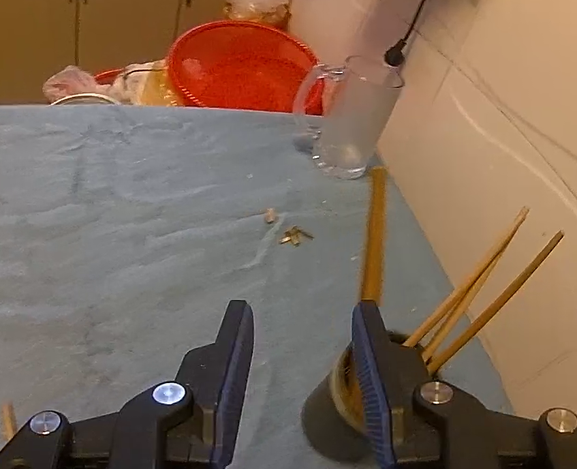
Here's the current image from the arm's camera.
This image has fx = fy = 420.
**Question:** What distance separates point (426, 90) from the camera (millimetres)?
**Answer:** 661 mm.

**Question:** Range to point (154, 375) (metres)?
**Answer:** 0.322 m.

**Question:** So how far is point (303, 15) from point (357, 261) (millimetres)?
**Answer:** 936 mm.

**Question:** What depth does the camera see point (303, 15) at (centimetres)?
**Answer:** 111.6 cm.

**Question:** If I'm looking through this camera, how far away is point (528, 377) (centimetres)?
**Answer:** 48.4 cm.

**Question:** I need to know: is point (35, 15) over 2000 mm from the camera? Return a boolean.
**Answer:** False

